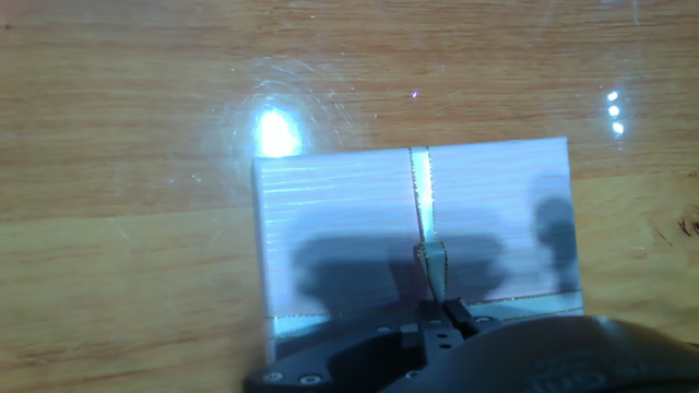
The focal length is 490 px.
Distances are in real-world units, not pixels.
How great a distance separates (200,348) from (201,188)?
104 mm

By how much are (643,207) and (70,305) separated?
396 millimetres

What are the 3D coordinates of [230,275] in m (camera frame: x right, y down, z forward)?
(-0.082, 0.051, 0.324)

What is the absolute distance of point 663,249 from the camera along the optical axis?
36.3 centimetres

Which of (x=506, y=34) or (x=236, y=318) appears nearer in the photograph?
(x=236, y=318)

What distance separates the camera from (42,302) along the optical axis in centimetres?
31.0

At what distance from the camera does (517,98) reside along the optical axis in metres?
0.348

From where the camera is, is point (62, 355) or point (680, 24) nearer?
point (62, 355)

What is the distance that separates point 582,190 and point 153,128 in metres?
0.297

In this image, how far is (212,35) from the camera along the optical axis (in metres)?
0.322

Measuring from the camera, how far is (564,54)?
1.156ft

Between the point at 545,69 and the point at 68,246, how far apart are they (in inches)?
13.37

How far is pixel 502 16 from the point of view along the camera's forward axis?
347 millimetres

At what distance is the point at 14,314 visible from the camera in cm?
30.8

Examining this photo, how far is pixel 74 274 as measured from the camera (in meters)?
0.312

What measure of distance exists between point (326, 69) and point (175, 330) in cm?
19.7

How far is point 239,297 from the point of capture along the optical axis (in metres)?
0.325

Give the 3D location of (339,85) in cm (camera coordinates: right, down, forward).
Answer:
(-1.2, -7.6, 33.2)

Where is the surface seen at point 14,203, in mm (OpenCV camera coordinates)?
(-212, 3, 307)

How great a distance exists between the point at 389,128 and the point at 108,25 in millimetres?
191

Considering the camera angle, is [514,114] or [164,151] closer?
[164,151]
